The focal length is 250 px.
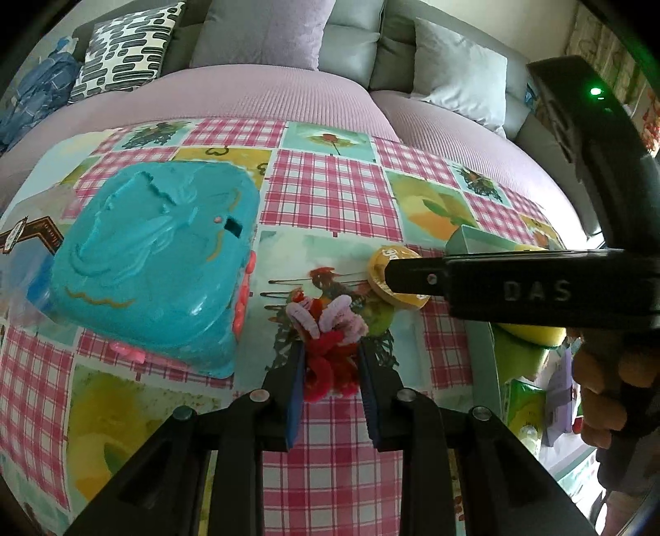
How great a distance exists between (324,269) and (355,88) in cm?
65.1

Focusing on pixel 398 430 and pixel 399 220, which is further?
pixel 399 220

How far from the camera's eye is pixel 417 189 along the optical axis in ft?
0.873

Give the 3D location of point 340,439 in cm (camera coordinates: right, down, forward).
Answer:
(0.6, 8.6, 12.1)

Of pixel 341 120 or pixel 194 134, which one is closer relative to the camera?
pixel 194 134

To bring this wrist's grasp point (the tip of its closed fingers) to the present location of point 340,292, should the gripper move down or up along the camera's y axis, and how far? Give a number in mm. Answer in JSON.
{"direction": "up", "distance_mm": 29}

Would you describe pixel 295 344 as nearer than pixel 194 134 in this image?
Yes

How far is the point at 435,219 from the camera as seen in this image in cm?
24.1

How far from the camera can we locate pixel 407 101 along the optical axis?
57.6 centimetres

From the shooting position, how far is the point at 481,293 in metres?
0.068

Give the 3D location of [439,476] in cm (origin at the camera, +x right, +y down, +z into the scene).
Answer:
(2.7, 4.8, 4.4)

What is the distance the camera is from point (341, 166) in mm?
258

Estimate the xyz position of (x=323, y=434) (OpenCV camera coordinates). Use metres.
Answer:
(-0.003, 0.082, 0.121)

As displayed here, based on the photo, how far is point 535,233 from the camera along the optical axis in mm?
297

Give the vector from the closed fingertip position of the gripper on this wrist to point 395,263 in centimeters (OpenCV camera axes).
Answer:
(3.7, -4.6, 0.7)

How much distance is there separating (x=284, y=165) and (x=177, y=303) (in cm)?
22.1

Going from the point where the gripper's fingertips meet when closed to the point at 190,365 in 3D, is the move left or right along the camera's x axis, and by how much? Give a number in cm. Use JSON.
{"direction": "left", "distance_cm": 5.7}

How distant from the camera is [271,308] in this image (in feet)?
0.509

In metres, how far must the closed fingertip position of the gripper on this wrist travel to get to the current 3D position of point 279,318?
0.039

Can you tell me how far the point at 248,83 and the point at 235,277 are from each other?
0.561m

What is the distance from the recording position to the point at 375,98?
2.101 feet

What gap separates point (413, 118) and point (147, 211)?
24.39 inches

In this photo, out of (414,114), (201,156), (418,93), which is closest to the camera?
(201,156)

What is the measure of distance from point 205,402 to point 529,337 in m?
0.215

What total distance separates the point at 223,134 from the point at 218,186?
24.5 cm

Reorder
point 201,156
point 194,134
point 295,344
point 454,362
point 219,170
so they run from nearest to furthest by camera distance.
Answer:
point 219,170, point 295,344, point 454,362, point 201,156, point 194,134

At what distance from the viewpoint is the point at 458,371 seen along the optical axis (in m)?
0.156
